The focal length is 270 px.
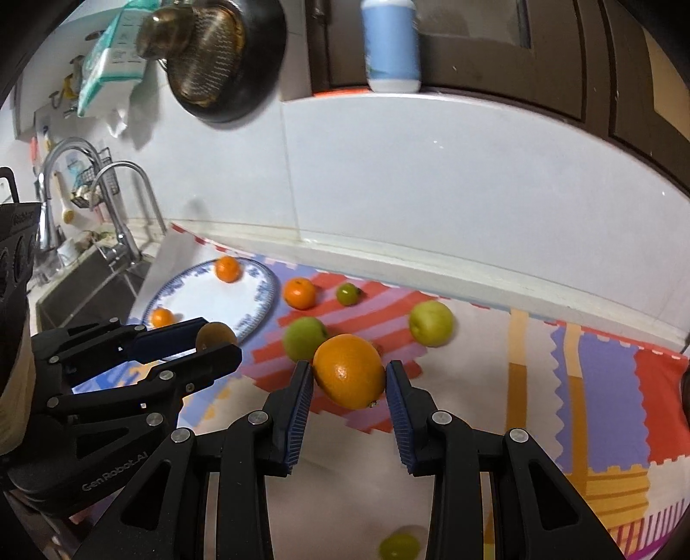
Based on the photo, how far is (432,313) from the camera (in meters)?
0.26

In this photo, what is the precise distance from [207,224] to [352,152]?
0.34 meters

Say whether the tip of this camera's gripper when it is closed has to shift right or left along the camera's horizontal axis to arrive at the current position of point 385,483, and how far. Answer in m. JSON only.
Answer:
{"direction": "right", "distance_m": 0.029}

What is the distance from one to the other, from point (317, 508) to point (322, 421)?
0.276 ft

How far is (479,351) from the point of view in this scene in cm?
27.1

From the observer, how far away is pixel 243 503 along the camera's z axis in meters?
0.04

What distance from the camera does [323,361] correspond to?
0.11m

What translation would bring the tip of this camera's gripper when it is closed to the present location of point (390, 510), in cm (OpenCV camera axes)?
(3.2, 13.3, 2.9)

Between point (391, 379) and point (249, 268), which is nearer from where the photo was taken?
point (391, 379)

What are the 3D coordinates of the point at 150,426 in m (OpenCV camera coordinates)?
(-0.071, 0.047, 0.067)

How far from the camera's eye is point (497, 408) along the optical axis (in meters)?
0.22

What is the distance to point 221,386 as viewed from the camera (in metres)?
0.25

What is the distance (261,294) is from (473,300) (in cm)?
28.2

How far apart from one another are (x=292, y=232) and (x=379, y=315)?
0.18 metres

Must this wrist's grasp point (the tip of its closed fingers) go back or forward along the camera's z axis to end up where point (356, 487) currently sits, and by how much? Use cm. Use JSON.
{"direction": "forward", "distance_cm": 4.7}

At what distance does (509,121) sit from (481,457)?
274 mm

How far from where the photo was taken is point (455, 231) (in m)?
0.29

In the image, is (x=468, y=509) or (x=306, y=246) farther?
(x=306, y=246)

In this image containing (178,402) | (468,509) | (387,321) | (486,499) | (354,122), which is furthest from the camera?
(387,321)

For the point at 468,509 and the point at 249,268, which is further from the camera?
the point at 249,268

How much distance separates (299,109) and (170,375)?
0.30m

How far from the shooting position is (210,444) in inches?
2.60

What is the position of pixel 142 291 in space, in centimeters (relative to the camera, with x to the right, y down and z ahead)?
(-35.7, -0.9, 35.8)

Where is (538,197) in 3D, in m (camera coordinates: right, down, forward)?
(0.201, -0.105, 0.215)

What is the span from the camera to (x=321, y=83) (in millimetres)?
279

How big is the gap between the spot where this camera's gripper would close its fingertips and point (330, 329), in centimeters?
18.5

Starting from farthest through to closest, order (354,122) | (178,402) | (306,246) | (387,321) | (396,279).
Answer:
(306,246)
(396,279)
(387,321)
(354,122)
(178,402)
